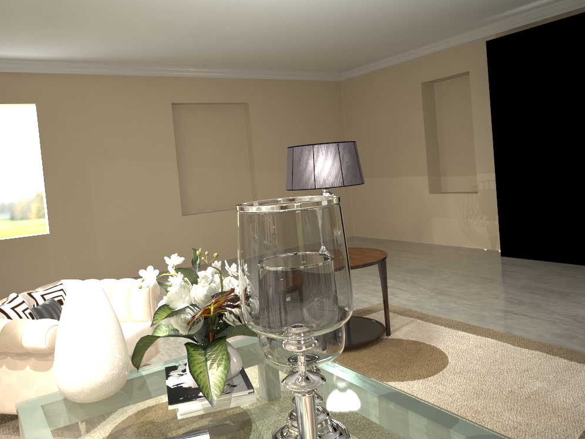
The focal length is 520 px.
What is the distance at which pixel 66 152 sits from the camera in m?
5.41

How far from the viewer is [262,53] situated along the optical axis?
5.69m

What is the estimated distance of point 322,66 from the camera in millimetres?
6770

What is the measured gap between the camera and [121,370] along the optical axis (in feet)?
6.05

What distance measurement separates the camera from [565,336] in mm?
2929

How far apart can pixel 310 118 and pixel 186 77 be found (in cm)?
184

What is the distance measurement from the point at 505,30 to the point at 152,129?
12.8ft

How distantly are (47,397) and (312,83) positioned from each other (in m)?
5.32

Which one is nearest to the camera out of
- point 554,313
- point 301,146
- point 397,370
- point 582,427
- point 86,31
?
point 582,427

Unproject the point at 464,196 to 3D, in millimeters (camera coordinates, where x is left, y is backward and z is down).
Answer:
(-1938, -5817, -258)

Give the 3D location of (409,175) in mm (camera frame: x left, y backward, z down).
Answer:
(-1467, -6476, -559)

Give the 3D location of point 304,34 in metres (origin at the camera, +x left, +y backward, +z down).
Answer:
(-0.12, -5.00, -1.82)

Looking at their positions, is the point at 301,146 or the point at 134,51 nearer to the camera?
the point at 301,146

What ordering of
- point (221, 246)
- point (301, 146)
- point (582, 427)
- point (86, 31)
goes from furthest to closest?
1. point (221, 246)
2. point (86, 31)
3. point (301, 146)
4. point (582, 427)

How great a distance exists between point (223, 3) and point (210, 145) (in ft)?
8.89

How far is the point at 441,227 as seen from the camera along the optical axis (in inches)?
243

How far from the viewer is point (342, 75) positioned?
23.8 feet

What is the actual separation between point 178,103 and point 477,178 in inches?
138

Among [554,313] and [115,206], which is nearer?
[554,313]

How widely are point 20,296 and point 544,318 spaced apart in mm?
2977

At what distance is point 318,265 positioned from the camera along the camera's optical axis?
1.07 m

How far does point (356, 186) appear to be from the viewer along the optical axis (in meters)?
7.37

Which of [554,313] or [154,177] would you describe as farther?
[154,177]
